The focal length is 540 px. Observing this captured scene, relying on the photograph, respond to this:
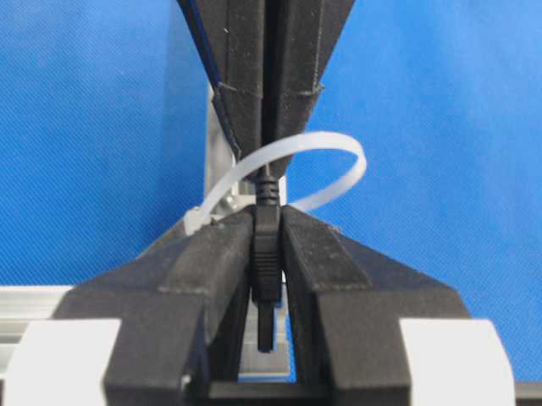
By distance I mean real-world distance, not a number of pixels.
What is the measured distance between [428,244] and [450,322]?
0.497 ft

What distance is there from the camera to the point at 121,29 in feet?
0.804

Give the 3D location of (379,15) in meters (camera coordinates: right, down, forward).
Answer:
(0.057, -0.088, 0.259)

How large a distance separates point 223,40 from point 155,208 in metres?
0.093

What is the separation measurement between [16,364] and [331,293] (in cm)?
4.1

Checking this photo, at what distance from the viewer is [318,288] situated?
7.8cm

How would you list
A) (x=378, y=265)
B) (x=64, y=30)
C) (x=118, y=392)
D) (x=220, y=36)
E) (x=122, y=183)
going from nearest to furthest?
1. (x=118, y=392)
2. (x=378, y=265)
3. (x=220, y=36)
4. (x=122, y=183)
5. (x=64, y=30)

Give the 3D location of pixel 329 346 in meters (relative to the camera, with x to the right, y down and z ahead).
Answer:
(0.008, 0.018, 0.065)

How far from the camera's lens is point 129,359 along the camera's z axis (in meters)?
0.063

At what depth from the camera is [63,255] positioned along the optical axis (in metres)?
0.204

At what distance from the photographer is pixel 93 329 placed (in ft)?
0.222

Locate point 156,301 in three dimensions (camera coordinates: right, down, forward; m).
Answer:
(-0.014, 0.014, 0.073)

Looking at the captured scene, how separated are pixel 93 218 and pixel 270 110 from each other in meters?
0.094

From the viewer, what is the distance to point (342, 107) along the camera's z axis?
23.8 centimetres

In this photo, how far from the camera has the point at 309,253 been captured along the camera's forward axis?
0.328ft

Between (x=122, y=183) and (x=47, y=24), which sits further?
(x=47, y=24)

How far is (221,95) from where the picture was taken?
0.144 metres

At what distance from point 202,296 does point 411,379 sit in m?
0.029

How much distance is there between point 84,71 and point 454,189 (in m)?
0.167

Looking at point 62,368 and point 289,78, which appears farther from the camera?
point 289,78

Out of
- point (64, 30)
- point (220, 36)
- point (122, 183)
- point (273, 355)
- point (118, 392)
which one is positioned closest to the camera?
point (118, 392)

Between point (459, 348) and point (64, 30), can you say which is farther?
point (64, 30)

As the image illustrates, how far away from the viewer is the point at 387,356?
6.3 cm
